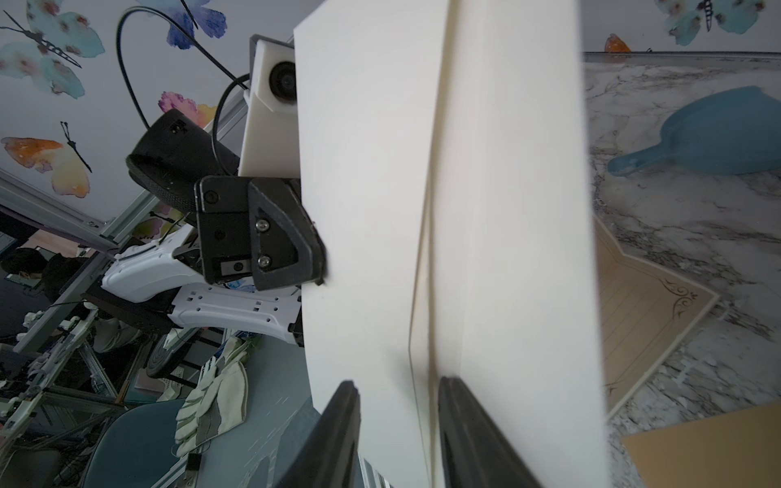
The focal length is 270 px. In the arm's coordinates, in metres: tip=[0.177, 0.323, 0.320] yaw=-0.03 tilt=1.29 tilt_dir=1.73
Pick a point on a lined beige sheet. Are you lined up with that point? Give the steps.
Lined beige sheet: pixel (655, 303)
Where the gripper would land if it went straight down: (553, 486)
Error right in the image ~ 0.166 m
Error up in the image ~ 0.146 m
Image right, in the arm's axes = (cos(yaw), sin(yaw)) = (cos(-0.03), sin(-0.03)) = (1.000, -0.030)
Image up, in the arm's axes = (-sin(yaw), cos(yaw)) = (0.030, 1.000)
Move = error right * image right + error up * image up = 0.166 * (1.000, -0.030) + 0.146 * (0.030, 1.000) = (0.170, 0.141) m
Goal = tip + move = (0.177, 0.323) + (0.170, 0.141) = (0.347, 0.464) m
Distance to move = sqrt(0.170**2 + 0.141**2) = 0.221 m
Lined up (within 0.02 m)? 0.221 >= 0.02, so no
